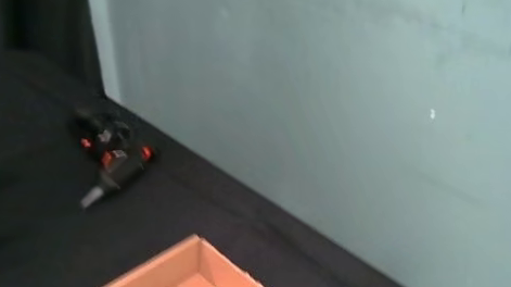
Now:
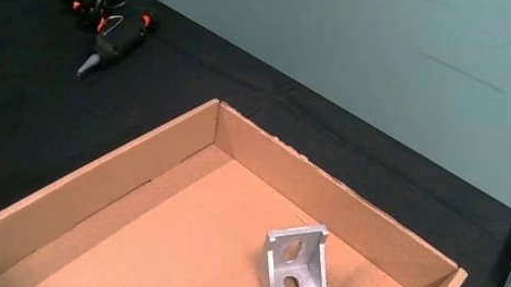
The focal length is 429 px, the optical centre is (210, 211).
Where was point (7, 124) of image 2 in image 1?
[16, 254]
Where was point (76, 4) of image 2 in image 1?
[84, 142]
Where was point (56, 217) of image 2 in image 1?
out of view
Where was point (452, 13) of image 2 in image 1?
[426, 135]
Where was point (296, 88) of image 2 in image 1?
[277, 214]
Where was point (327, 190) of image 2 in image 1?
out of view
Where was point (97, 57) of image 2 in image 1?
[100, 190]
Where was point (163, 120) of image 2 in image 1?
[154, 248]
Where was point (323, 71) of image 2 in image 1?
[317, 178]
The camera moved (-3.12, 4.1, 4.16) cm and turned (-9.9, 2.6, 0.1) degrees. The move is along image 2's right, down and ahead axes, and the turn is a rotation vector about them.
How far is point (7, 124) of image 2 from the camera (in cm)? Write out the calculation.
Same point in image 1: (16, 254)
Lens distortion: small
Without the rotation = (16, 254) rotated by (9.9, -2.6, -0.1) degrees = (-7, 180)
Shift in y = 180 - 124 = 56 px
Pixels from centre = 180 - 211 = -31 px
Depth = (focal length · move down - pixels from centre · move ahead) / shift = (429 · 4.1 - (-31) · 4.16) / 56 = (1758.9 - (-128.96)) / 56 = 1887.86 / 56 = 33.7 cm
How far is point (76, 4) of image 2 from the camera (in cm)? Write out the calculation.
Same point in image 1: (84, 142)
Lens distortion: small
Without the rotation = (84, 142) rotated by (9.9, -2.6, -0.1) degrees = (56, 62)
Shift in y = 62 - 4 = 58 px
Pixels from centre = 62 - 211 = -149 px
Depth = (focal length · move down - pixels from centre · move ahead) / shift = (429 · 4.1 - (-149) · 4.16) / 58 = (1758.9 - (-619.84)) / 58 = 2378.74 / 58 = 41.0 cm
